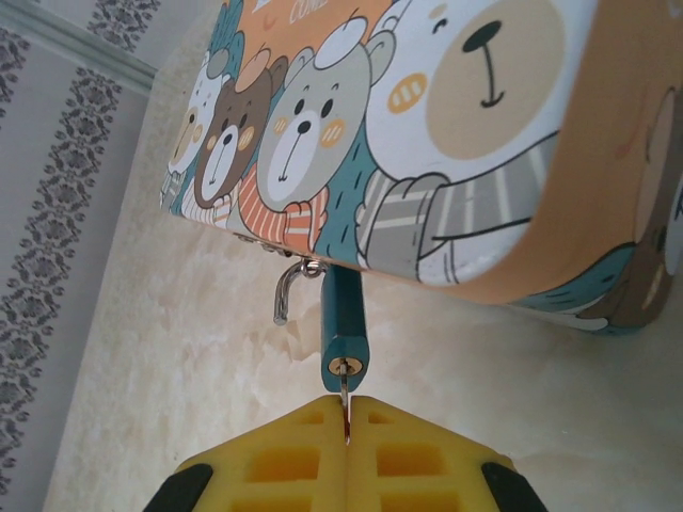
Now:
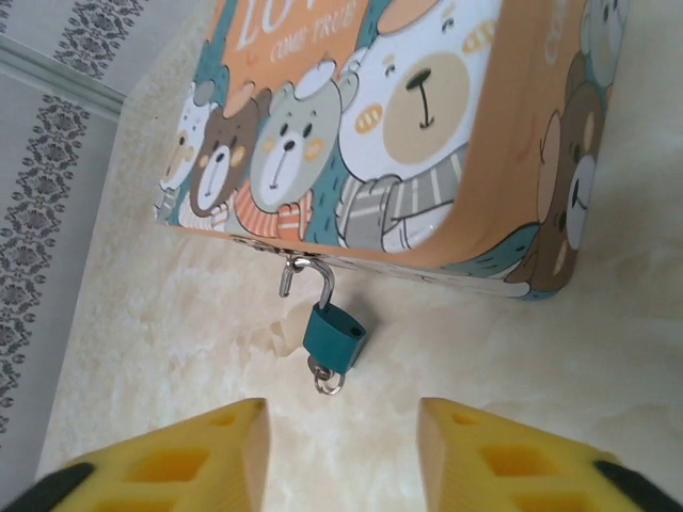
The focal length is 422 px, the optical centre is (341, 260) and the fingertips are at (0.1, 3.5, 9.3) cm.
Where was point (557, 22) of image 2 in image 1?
out of view
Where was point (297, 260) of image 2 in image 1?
[312, 263]
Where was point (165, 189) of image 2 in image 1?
[172, 172]
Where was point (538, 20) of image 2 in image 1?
out of view
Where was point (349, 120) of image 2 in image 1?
[380, 95]
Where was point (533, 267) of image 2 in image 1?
[618, 300]
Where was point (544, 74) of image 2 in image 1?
[664, 32]
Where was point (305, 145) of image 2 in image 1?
[323, 128]
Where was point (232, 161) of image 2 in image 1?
[239, 144]
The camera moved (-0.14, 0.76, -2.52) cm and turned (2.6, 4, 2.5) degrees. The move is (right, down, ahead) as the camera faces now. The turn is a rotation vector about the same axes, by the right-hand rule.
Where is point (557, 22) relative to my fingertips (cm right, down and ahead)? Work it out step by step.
In image 1: out of view, so can't triangulate
Depth ≈ 10.2 cm
Right of the camera = (x - centre x) × depth / focal length = (557 - 341) × 10.2 / 422 = 5.2 cm
Down from the camera = (y - centre y) × depth / focal length = (22 - 260) × 10.2 / 422 = -5.8 cm
From the fingertips = (right, down, depth) - fingertips = (5.2, -5.8, 10.2) - (0.1, 3.5, 9.3) = (5.1, -9.3, 0.9) cm
Between the fingers? no
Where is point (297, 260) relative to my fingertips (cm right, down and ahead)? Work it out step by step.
In image 1: (312, 263)
Lens distortion: small
With the camera's turn undone = (312, 263) rotated by (-2.6, -4, -2.5) degrees = (283, 284)
Shift in y = 284 - 260 = 24 px
Pixels from centre = 284 - 260 = 24 px
Depth = (focal length × move down - pixels from centre × move ahead) / shift = (422 × 0.76 - 24 × (-2.52)) / 24 = (320.72 - (-60.48)) / 24 = 381.2 / 24 = 15.9 cm
Right of the camera = (x - centre x) × depth / focal length = (297 - 341) × 15.9 / 422 = -1.7 cm
Down from the camera = (y - centre y) × depth / focal length = (260 - 260) × 15.9 / 422 = 0.0 cm
From the fingertips = (right, down, depth) - fingertips = (-1.7, 0.0, 15.9) - (0.1, 3.5, 9.3) = (-1.8, -3.5, 6.6) cm
Between the fingers? no
